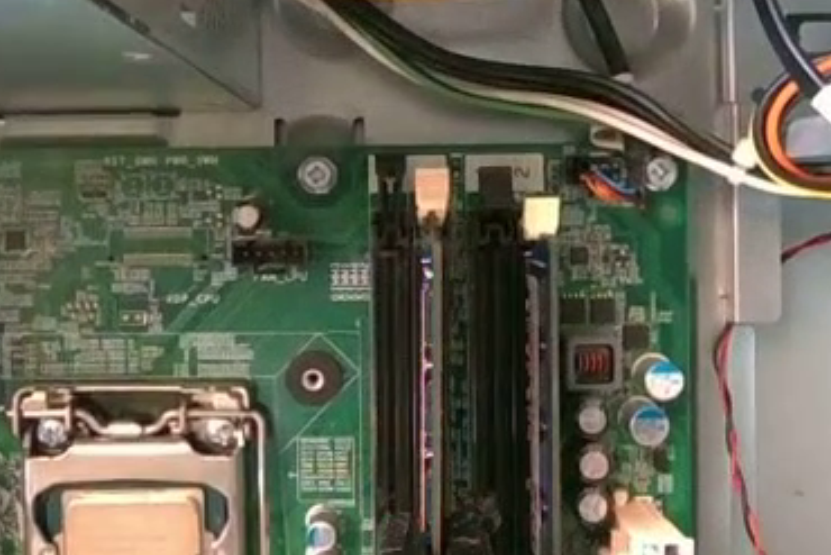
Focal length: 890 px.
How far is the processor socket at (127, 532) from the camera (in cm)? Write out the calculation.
True span ≈ 5.0 cm
Opposite edges: (24, 540), (266, 523)
Span in the image = sqrt((266 - 24)^2 + (540 - 523)^2) = 243 px
Depth = focal length * true span / span in the image = 890 * 5.0 / 243 = 18.3 cm
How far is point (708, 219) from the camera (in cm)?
19.6
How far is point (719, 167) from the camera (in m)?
0.18
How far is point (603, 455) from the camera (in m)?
0.18
